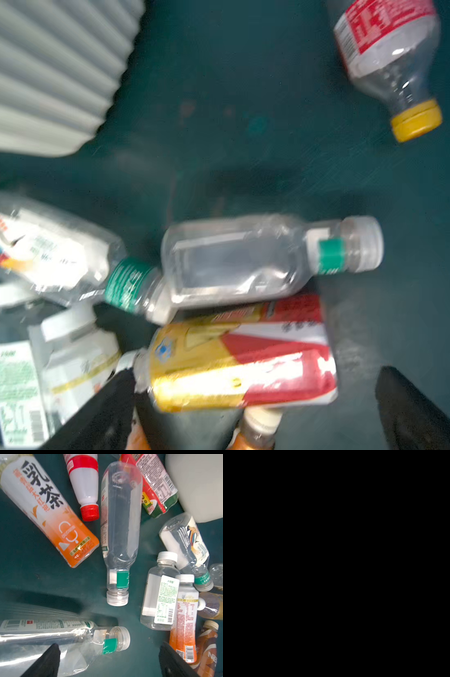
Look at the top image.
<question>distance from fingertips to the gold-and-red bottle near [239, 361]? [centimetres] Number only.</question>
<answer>11</answer>
